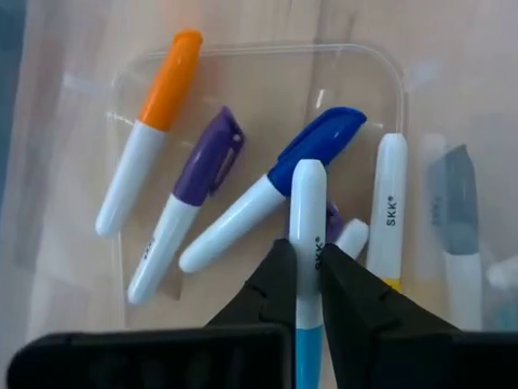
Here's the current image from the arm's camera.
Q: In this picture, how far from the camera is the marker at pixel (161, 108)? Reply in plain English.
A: Approximately 12.8 centimeters.
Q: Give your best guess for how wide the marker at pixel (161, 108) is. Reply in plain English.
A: Looks like 1.2 centimeters.
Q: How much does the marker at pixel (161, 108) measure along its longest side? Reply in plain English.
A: It's about 8.7 centimeters long.
